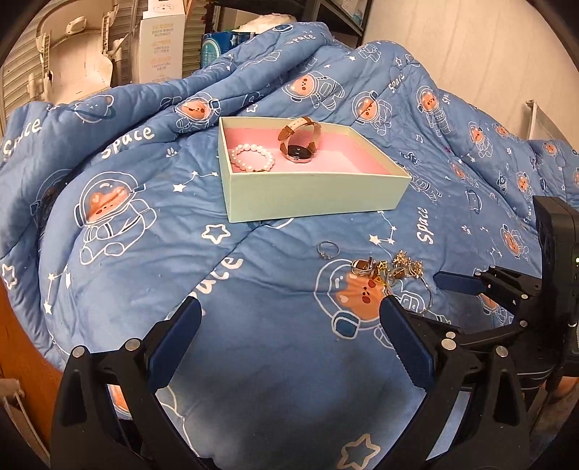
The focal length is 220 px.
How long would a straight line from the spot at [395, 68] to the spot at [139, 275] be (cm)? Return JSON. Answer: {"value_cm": 56.9}
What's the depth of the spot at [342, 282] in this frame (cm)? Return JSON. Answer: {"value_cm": 16.4}
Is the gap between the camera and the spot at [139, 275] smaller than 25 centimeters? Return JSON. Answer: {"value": true}
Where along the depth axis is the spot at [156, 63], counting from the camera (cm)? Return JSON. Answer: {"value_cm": 34.3}
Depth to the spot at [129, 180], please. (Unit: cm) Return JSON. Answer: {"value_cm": 17.8}
